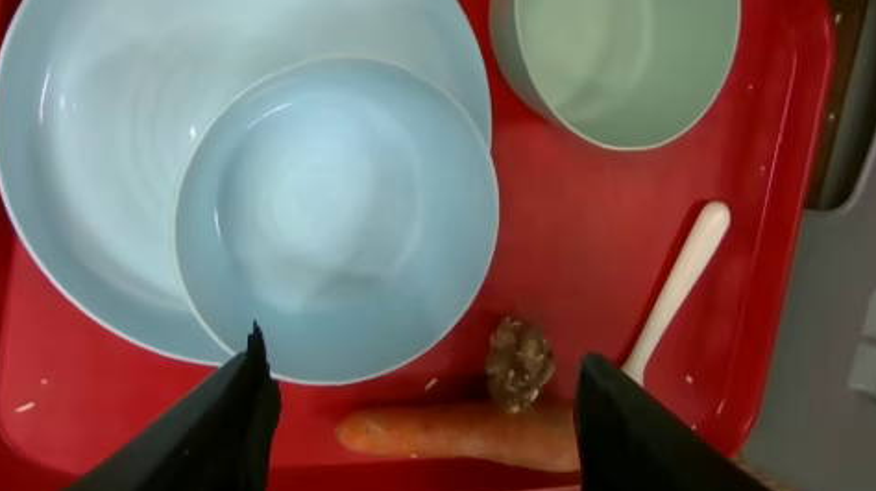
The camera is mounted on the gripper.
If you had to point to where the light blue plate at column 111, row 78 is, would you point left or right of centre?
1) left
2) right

1) left

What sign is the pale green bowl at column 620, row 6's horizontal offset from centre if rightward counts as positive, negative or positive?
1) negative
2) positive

2) positive

